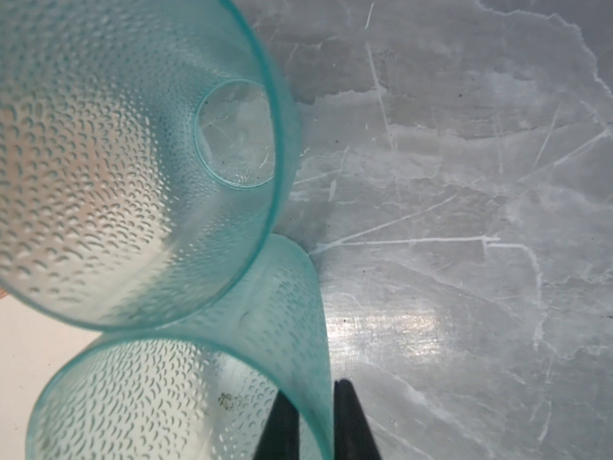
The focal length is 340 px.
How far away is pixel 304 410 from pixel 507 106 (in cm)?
16.3

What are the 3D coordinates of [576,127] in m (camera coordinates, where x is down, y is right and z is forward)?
(-0.049, 0.137, 0.163)

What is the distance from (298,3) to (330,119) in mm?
55

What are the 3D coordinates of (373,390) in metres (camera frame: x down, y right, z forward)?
(0.090, 0.041, 0.213)

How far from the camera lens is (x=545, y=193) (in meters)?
0.173

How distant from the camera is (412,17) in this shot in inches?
6.22

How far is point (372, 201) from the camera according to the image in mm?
183

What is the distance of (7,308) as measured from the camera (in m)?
0.219

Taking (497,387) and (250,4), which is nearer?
(250,4)

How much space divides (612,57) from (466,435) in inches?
8.34

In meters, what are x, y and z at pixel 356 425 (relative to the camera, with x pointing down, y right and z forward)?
(0.040, 0.011, 0.079)

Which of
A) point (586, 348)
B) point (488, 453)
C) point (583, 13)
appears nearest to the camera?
point (583, 13)

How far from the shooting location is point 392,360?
20.7 cm

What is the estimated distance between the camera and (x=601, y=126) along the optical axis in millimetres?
162

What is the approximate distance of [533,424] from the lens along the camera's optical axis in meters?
0.209

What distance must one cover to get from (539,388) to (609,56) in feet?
0.570

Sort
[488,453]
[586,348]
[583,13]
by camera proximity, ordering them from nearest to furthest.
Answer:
[583,13]
[586,348]
[488,453]

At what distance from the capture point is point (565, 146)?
166 mm

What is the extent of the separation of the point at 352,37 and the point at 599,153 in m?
0.138

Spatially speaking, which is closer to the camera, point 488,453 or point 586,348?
point 586,348

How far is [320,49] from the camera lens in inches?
6.53

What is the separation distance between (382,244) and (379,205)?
2.1 cm
